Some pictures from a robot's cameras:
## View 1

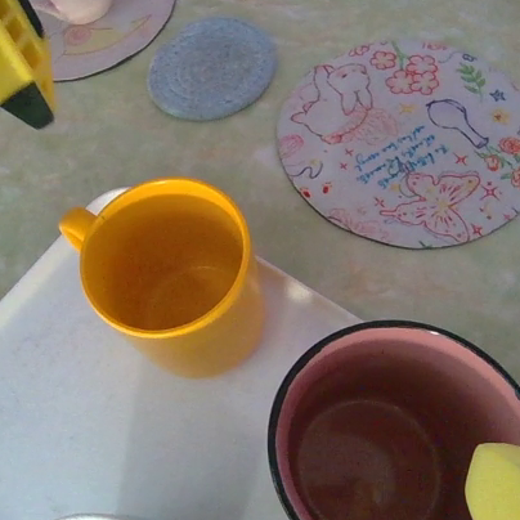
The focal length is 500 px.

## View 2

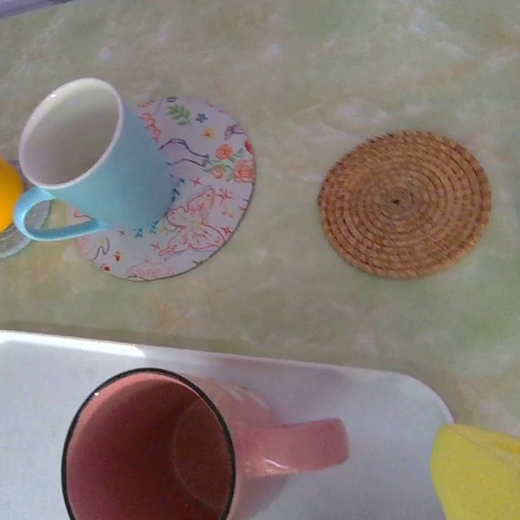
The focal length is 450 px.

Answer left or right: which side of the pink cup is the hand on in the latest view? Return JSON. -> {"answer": "right"}
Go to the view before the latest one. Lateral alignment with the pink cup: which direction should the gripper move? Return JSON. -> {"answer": "right"}
